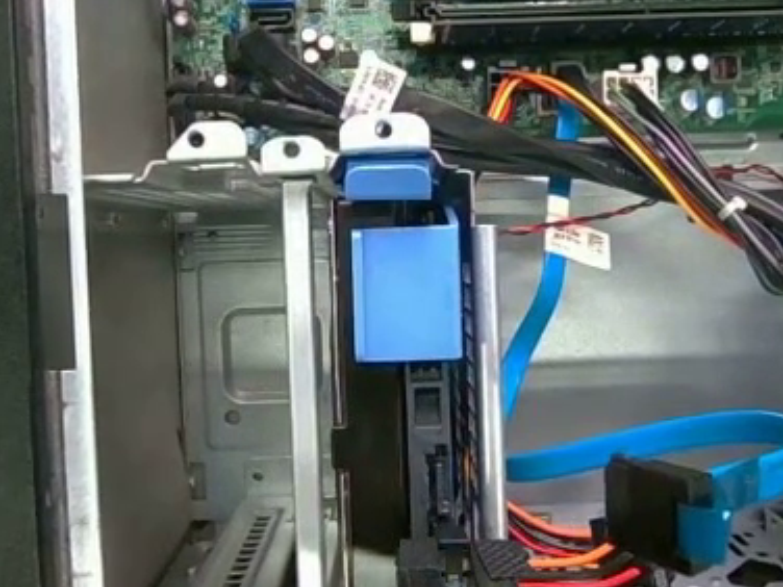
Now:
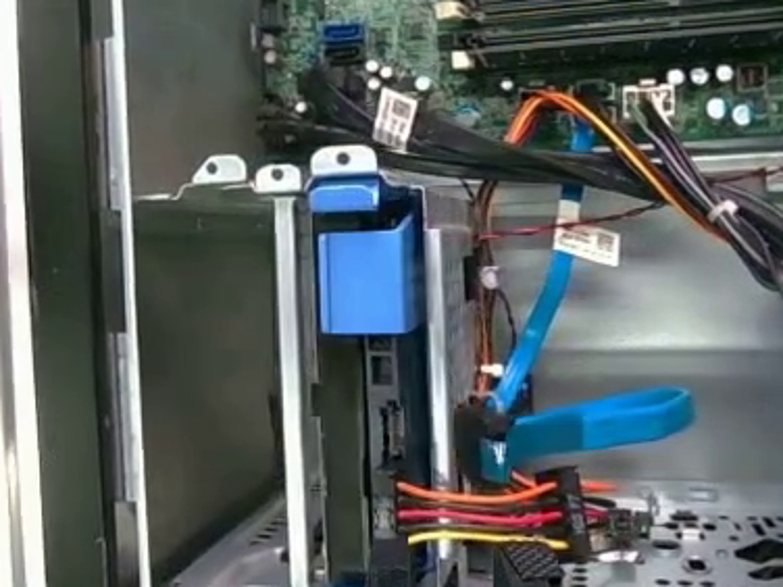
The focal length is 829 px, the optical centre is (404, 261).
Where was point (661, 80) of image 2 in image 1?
[639, 66]
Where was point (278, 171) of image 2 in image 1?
[292, 145]
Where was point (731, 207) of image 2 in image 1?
[742, 204]
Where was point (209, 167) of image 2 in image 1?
[192, 138]
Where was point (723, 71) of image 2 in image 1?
[699, 60]
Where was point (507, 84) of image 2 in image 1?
[468, 63]
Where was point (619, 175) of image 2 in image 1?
[618, 168]
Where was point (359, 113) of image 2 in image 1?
[324, 85]
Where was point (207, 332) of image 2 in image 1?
[122, 357]
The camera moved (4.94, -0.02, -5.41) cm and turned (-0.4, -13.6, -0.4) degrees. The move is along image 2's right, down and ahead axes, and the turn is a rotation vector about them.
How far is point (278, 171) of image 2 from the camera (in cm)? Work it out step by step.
Same point in image 1: (292, 145)
Lens distortion: small
Without the rotation = (292, 145) rotated by (0.4, 13.6, 0.4) degrees = (491, 139)
Disparity in x = 491 - 278 = 213 px
Pixels from centre = 491 - 404 = 87 px
Depth = (focal length * move right - pixels from centre * move ahead) / disparity = (829 * 4.94 - 87 * (-5.41)) / 213 = (4095.26 - (-470.67)) / 213 = 4565.93 / 213 = 21.4 cm
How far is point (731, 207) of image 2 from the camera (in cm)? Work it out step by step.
Same point in image 1: (742, 204)
Lens distortion: small
Without the rotation = (742, 204) rotated by (0.4, 13.6, 0.4) degrees = (1002, 193)
Disparity in x = 1002 - 731 = 271 px
Pixels from centre = 1002 - 404 = 598 px
Depth = (focal length * move right - pixels from centre * move ahead) / disparity = (829 * 4.94 - 598 * (-5.41)) / 271 = (4095.26 - (-3235.18)) / 271 = 7330.44 / 271 = 27.0 cm
